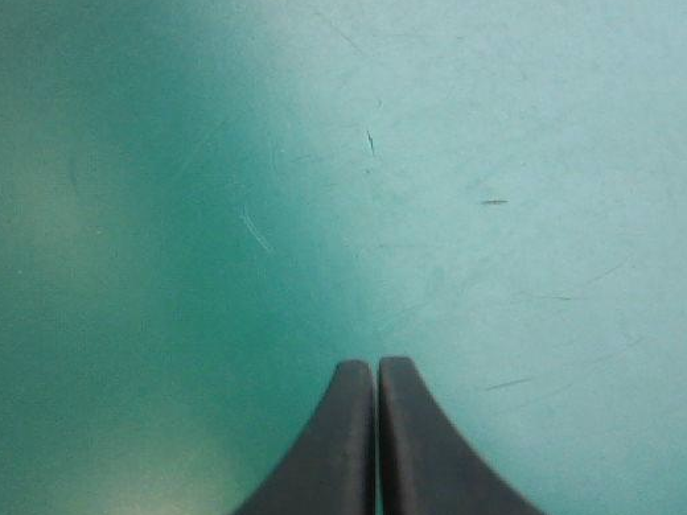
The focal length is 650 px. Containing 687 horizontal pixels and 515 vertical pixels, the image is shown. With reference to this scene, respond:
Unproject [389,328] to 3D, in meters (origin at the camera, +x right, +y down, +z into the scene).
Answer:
(0.016, 0.024, 0.225)

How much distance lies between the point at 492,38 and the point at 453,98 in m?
0.029

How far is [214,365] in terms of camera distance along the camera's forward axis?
9.02 inches

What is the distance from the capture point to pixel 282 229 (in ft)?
0.784

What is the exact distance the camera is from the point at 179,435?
0.224 metres

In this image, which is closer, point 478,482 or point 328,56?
point 478,482

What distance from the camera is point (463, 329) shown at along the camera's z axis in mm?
222

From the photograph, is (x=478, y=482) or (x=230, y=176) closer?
(x=478, y=482)

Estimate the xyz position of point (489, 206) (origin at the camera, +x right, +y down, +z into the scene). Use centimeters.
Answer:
(5.2, -1.8, 23.2)

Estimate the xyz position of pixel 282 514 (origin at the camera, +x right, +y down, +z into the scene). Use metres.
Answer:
(-0.007, 0.028, 0.072)

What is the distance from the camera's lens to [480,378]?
21.7 cm

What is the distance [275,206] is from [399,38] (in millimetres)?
83

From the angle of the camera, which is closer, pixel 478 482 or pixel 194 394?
pixel 478 482

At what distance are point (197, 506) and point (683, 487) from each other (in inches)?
6.02

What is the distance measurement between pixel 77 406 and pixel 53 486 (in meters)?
0.026

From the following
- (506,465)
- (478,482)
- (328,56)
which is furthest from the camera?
(328,56)

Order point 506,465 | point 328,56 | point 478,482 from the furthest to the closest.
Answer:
point 328,56 → point 506,465 → point 478,482

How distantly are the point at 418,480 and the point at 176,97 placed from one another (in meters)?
0.214

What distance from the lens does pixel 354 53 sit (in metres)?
0.254

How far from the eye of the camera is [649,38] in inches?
9.50

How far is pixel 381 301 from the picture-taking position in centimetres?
22.8

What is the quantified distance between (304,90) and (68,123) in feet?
0.307

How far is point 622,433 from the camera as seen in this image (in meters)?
0.208
